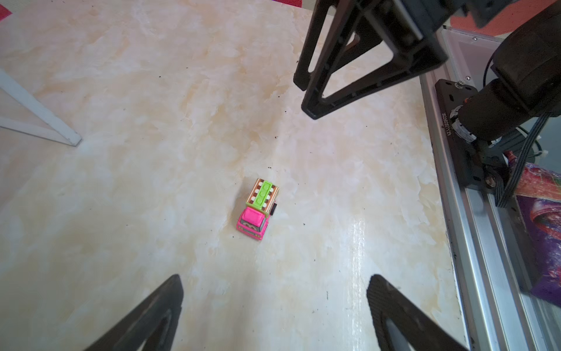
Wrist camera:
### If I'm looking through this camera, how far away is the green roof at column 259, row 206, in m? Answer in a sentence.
Seen from the camera, the green roof at column 259, row 206 lies at a depth of 0.189 m.

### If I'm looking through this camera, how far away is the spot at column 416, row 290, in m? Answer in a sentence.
Seen from the camera, the spot at column 416, row 290 lies at a depth of 0.201 m.

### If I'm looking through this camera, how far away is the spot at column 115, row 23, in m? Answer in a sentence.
Seen from the camera, the spot at column 115, row 23 lies at a depth of 0.343 m.

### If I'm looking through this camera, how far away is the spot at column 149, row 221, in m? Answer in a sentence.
Seen from the camera, the spot at column 149, row 221 lies at a depth of 0.205 m.

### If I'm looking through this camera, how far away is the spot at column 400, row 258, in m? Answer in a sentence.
Seen from the camera, the spot at column 400, row 258 lies at a depth of 0.213 m.

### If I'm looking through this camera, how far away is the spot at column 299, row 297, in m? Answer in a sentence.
Seen from the camera, the spot at column 299, row 297 lies at a depth of 0.187 m.

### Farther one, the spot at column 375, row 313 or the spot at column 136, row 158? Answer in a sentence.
In this photo, of the spot at column 375, row 313 and the spot at column 136, row 158, the more distant one is the spot at column 136, row 158.

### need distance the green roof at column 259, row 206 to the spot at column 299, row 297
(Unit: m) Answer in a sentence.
The direct distance between the green roof at column 259, row 206 and the spot at column 299, row 297 works out to 0.090 m.

